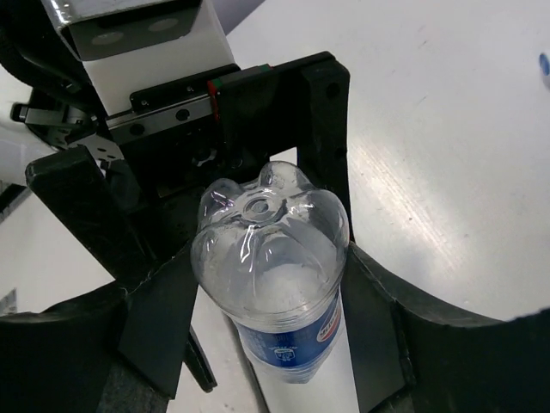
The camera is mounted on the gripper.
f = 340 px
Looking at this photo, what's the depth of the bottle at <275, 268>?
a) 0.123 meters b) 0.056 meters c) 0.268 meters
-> a
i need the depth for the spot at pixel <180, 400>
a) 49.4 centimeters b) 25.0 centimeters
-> a
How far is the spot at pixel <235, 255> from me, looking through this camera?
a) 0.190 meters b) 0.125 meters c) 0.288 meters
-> b
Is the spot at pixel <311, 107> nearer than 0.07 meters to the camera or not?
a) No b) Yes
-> a
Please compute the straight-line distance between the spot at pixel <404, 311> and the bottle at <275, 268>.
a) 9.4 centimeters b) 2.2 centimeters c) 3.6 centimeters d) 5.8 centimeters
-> d
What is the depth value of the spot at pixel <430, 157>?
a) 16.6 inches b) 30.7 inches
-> a
